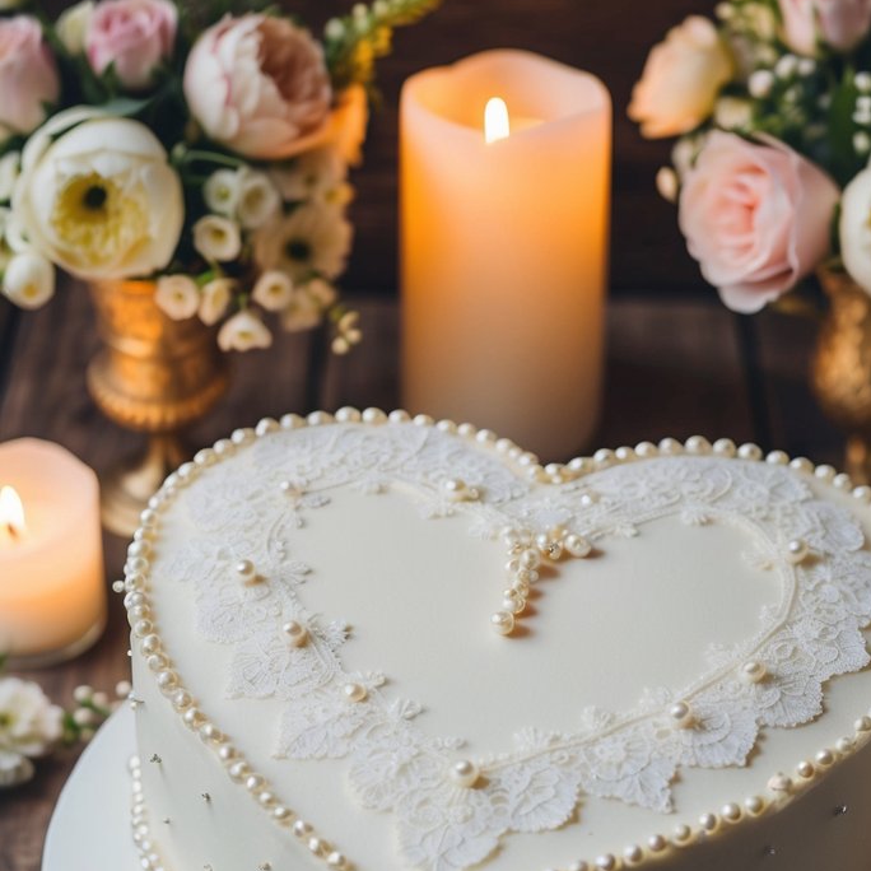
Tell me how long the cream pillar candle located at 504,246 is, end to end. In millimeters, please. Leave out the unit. 158
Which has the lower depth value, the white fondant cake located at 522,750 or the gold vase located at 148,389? white fondant cake
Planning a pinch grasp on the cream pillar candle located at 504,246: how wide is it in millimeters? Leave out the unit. 83
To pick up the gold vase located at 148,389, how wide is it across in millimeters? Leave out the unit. 54
